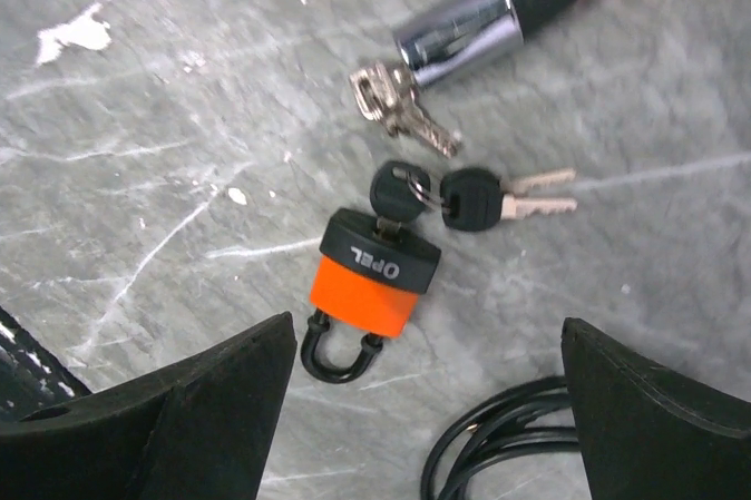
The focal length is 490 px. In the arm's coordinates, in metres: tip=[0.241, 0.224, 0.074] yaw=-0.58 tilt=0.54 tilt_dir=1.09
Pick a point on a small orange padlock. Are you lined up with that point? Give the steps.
Small orange padlock: pixel (378, 266)
Where the gripper would land: (438, 271)
Gap right in the picture ≈ -0.022 m
Gap up in the picture ≈ 0.005 m
Picture right, in the arm's axes = (cos(yaw), sin(yaw)) = (cos(-0.58), sin(-0.58)) = (0.836, -0.548)
Picture up, in the arm's axes = (-sin(yaw), cos(yaw)) = (0.548, 0.836)
Move = gap right * picture right + gap up * picture up = -0.022 * (0.836, -0.548) + 0.005 * (0.548, 0.836) = (-0.016, 0.016) m
Goal = tip + move = (0.241, 0.224) + (-0.016, 0.016) = (0.225, 0.240) m
Distance to move = sqrt((-0.016)^2 + 0.016^2) = 0.023 m
Lined up (within 0.02 m)? 0.023 >= 0.02, so no
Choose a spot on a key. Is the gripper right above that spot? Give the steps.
Key: pixel (483, 199)
Where the gripper would land: (438, 271)
Gap right in the picture ≈ 0.017 m
Gap up in the picture ≈ 0.028 m
Picture right, in the arm's axes = (cos(yaw), sin(yaw)) = (cos(-0.58), sin(-0.58)) = (0.836, -0.548)
Picture up, in the arm's axes = (-sin(yaw), cos(yaw)) = (0.548, 0.836)
Move = gap right * picture right + gap up * picture up = 0.017 * (0.836, -0.548) + 0.028 * (0.548, 0.836) = (0.030, 0.014) m
Goal = tip + move = (0.241, 0.224) + (0.030, 0.014) = (0.271, 0.238) m
Distance to move = sqrt(0.030^2 + 0.014^2) = 0.033 m
Lined up (within 0.02 m)? 0.033 >= 0.02, so no
